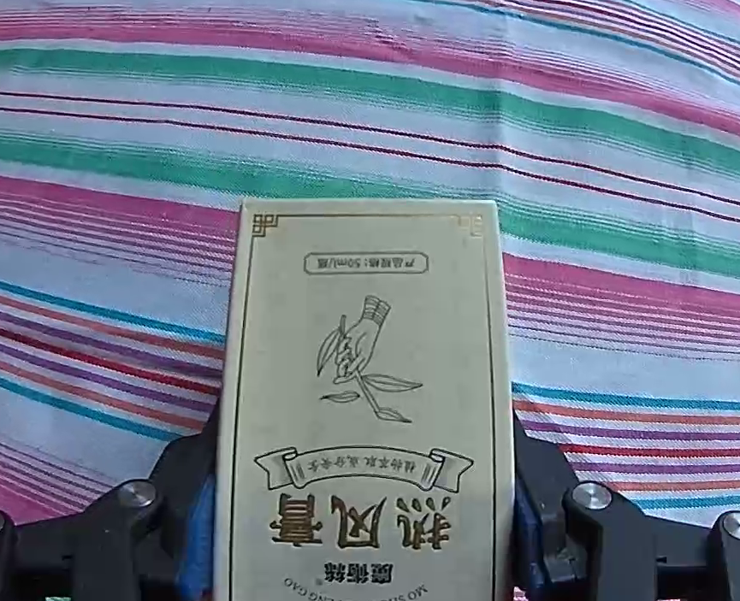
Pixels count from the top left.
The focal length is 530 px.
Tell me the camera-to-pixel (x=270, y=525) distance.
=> ~8.6 centimeters
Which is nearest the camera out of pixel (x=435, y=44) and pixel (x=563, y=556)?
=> pixel (x=563, y=556)
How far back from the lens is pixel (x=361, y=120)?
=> ~17.3 centimeters
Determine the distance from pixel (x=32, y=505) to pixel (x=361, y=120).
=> ~16.5 centimeters
